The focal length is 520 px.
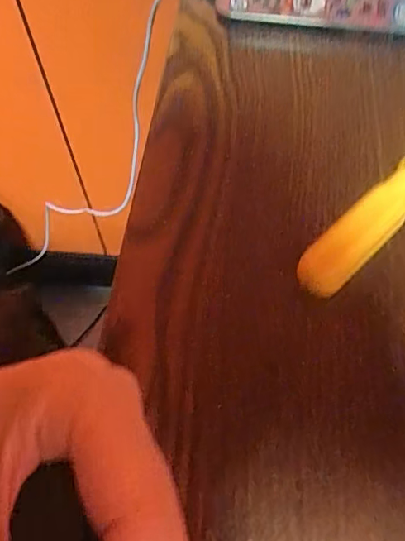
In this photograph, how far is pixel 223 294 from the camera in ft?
0.711

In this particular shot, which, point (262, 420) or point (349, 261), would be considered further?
point (349, 261)

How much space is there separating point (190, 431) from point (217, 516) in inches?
1.18

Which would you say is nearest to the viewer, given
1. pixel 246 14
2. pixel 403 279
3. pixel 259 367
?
pixel 259 367

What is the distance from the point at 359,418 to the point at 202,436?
58mm

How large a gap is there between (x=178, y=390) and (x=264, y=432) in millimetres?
37

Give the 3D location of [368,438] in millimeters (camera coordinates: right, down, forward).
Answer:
(60, 61, 188)

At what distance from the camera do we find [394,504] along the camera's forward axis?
0.587 ft

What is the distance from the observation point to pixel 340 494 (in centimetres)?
18.1

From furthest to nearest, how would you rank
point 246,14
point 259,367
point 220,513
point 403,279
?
point 246,14, point 403,279, point 259,367, point 220,513

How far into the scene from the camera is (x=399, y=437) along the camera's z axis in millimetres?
188

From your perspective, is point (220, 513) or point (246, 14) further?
point (246, 14)

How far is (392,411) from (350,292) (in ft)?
0.164

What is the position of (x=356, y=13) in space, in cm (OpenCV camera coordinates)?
(9.1, -15.1, 29.9)

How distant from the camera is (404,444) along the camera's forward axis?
18.7cm

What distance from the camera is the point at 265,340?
0.207 m

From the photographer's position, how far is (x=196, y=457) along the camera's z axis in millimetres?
188

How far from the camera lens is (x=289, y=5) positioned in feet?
0.988

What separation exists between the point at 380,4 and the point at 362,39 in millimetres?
27

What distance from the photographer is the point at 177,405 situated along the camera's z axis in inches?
7.97

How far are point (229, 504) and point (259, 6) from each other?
0.267 meters

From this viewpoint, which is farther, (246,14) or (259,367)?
(246,14)

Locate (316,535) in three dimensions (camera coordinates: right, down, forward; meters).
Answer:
(0.038, 0.088, 0.175)
